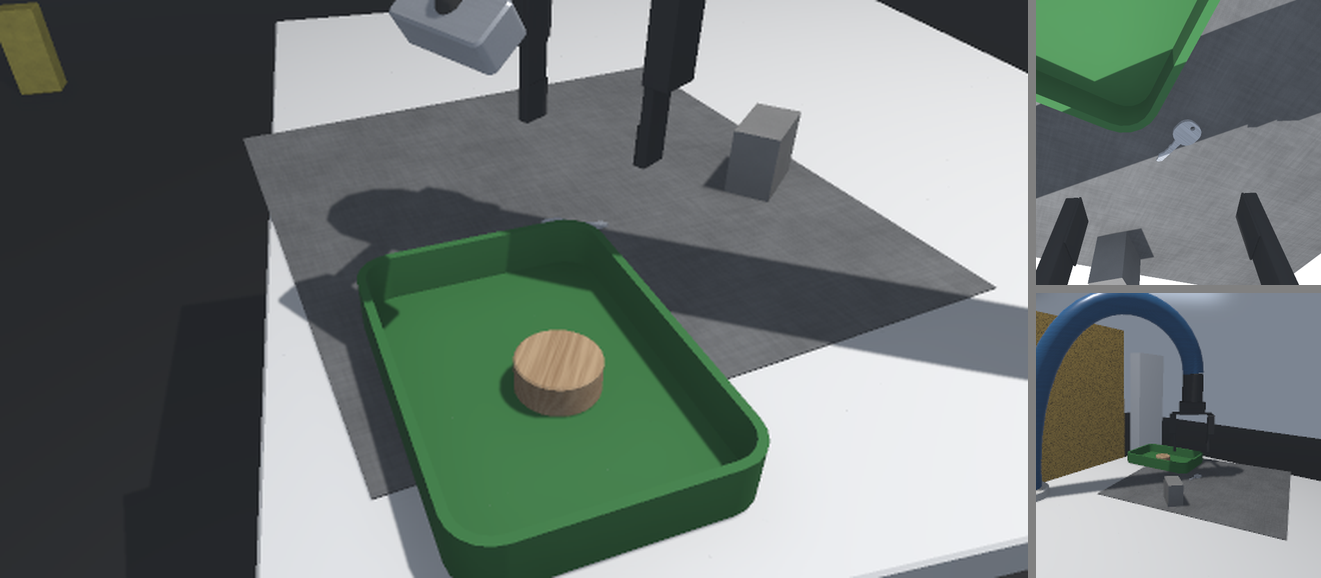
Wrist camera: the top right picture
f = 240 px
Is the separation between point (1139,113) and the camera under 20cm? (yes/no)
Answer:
yes
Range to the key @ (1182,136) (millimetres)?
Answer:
201mm
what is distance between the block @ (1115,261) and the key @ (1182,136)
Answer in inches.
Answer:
5.9in
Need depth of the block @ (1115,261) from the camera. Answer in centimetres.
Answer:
24.3cm
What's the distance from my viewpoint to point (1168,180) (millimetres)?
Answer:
232mm
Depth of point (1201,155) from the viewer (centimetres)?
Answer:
21.9cm
